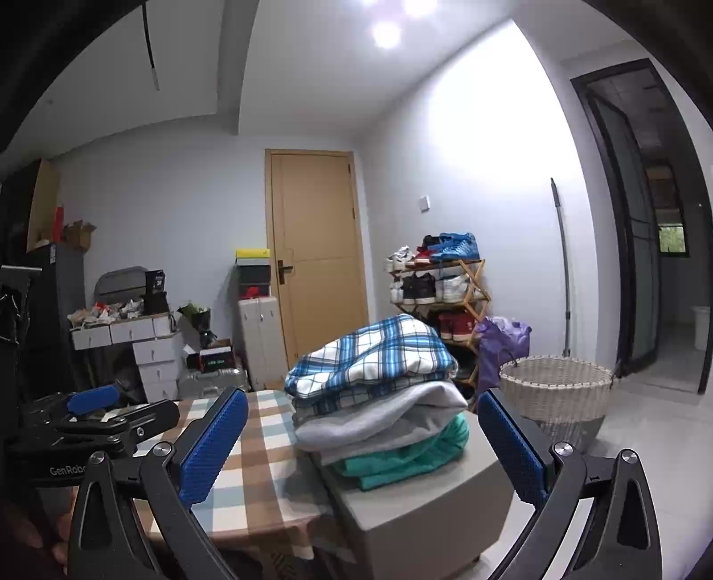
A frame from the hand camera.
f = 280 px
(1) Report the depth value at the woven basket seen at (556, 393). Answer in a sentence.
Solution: The distance from the camera to the woven basket seen at (556, 393) is 24.3 inches.
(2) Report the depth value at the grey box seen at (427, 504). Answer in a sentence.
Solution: The distance from the camera to the grey box seen at (427, 504) is 11.0 inches.
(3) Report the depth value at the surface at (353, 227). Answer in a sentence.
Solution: The distance from the camera to the surface at (353, 227) is 96.4 inches.
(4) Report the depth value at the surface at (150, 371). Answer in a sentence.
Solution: The distance from the camera to the surface at (150, 371) is 54.4 inches.
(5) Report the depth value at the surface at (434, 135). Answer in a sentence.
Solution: The distance from the camera to the surface at (434, 135) is 60.8 inches.
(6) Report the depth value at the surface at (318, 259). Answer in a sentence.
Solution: The distance from the camera to the surface at (318, 259) is 91.3 inches.
